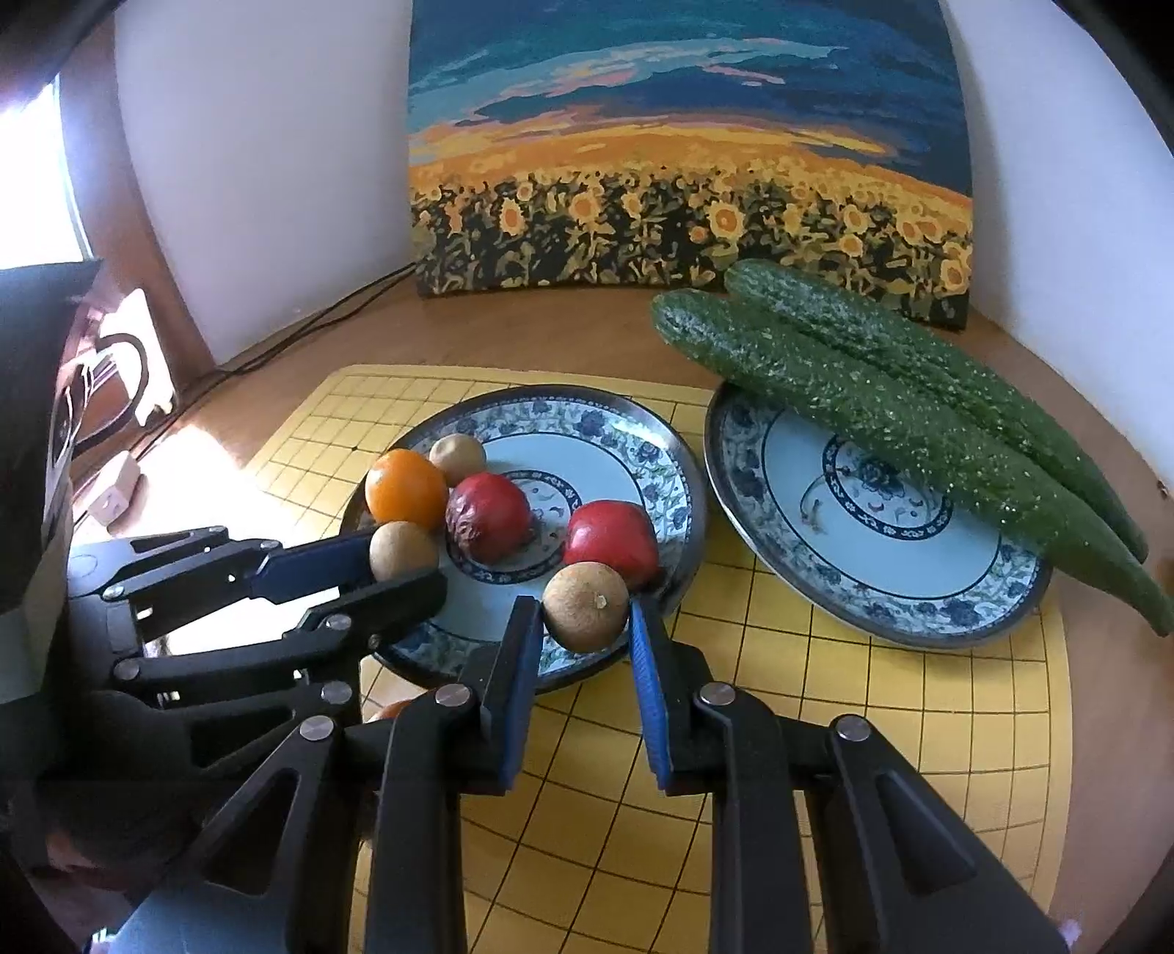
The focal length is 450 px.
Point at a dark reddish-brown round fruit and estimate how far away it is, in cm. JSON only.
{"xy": [486, 518], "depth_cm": 14.5}
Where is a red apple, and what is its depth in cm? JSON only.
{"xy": [605, 531], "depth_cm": 13.2}
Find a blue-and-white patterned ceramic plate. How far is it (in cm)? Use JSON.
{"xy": [882, 551], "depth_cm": 14.3}
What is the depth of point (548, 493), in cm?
18.2
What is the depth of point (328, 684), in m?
0.082
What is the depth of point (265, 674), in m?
0.077
